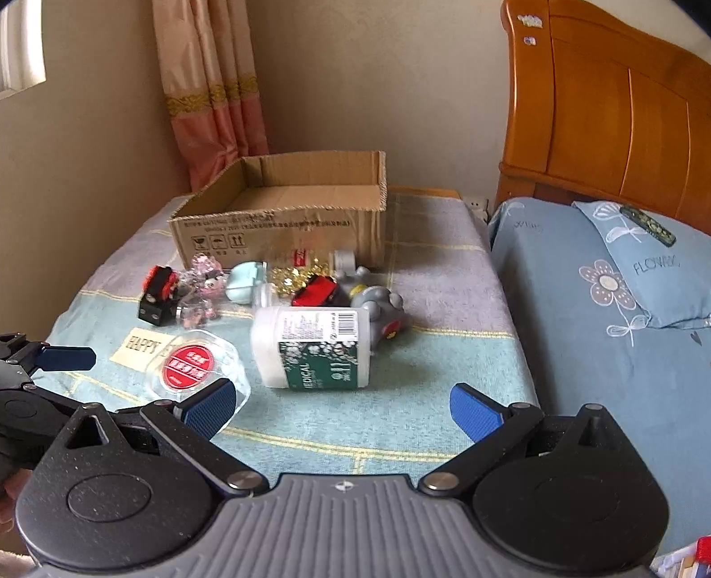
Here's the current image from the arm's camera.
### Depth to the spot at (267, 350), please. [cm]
about 22.1 cm

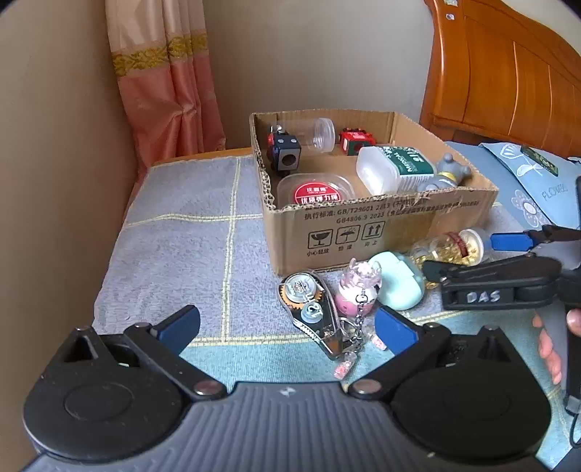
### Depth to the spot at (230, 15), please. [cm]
about 60.1 cm

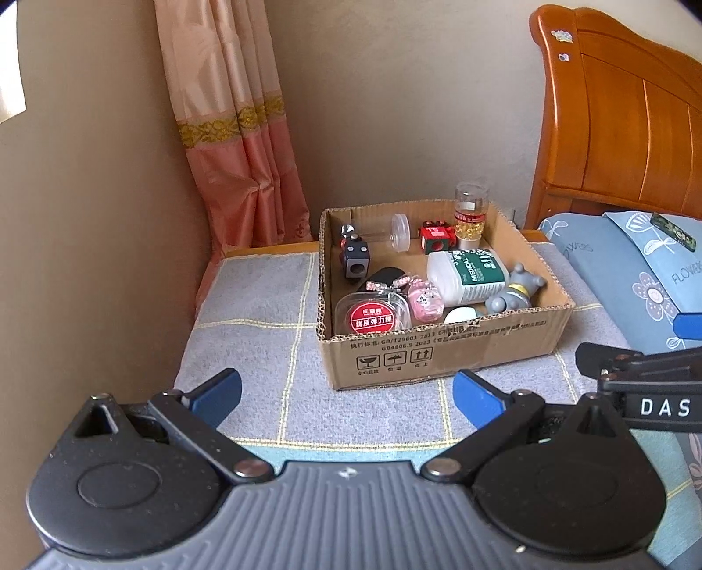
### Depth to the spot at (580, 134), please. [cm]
about 60.4 cm

